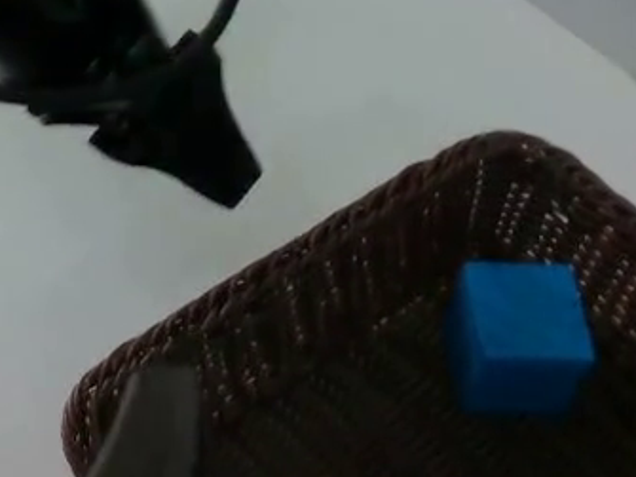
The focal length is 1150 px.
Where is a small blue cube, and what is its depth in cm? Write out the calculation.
Location: (519, 341)
Endpoints: (520, 265), (520, 413)
Apparent size = 413 - 265 = 148 px
Actual size ≈ 7.0 cm
Distance = focal length × actual size / apparent size = 1150 × 7.0 / 148 = 54.4 cm
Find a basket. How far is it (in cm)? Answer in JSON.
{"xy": [342, 445], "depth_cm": 53.9}
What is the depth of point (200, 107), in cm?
44.5
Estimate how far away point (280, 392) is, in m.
0.55
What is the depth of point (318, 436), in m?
0.54
